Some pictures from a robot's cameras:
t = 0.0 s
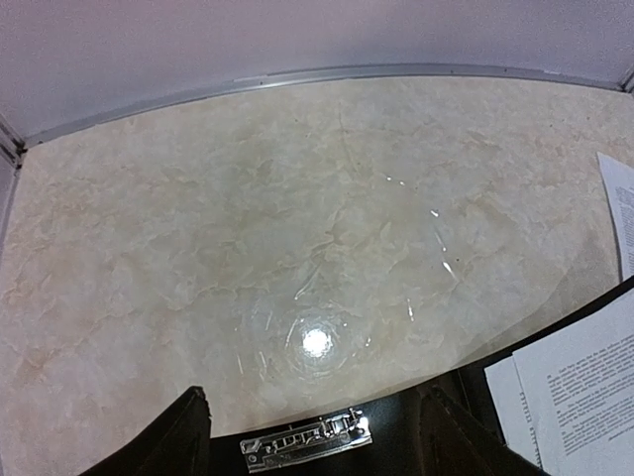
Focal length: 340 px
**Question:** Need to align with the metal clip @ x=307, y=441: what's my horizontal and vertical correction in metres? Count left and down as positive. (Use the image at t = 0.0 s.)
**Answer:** (0.006, 0.149)

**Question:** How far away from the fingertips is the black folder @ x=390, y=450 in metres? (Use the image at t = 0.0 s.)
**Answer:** 0.180

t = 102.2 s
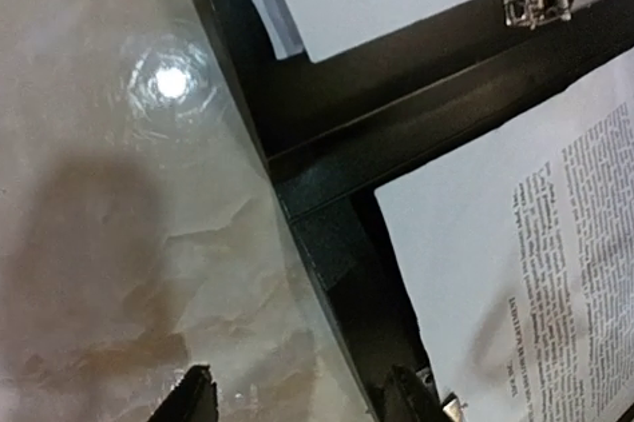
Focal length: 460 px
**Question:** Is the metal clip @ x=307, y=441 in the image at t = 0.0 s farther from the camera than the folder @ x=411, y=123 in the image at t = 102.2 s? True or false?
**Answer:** True.

